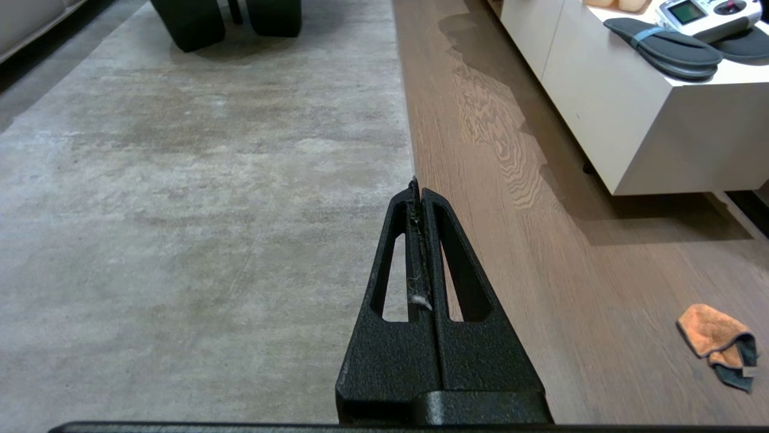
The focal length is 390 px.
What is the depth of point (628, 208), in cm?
108.0
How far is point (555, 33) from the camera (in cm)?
123.4
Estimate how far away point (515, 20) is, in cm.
159.8
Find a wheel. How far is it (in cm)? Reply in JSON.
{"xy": [271, 21], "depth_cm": 183.7}
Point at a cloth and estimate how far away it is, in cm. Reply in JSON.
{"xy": [719, 338], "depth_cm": 77.7}
